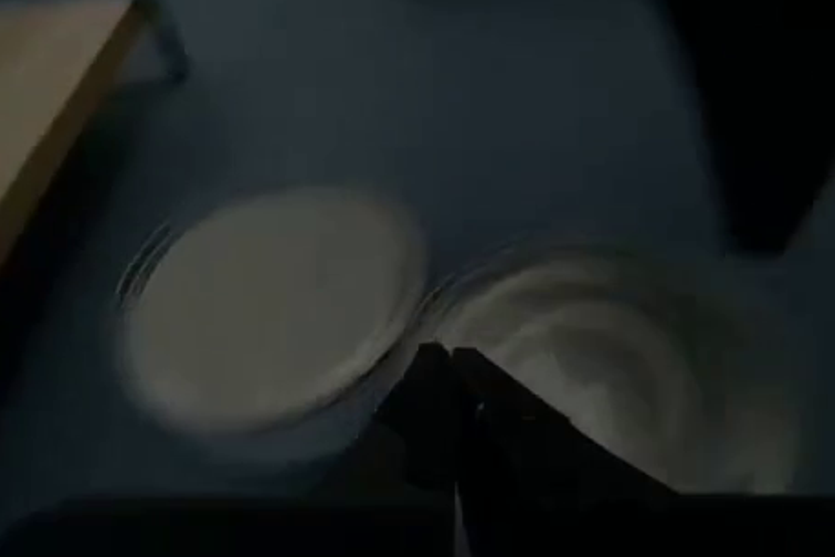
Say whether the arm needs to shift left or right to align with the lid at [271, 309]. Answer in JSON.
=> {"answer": "left"}
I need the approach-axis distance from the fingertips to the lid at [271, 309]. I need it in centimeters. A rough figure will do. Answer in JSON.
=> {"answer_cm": 4}
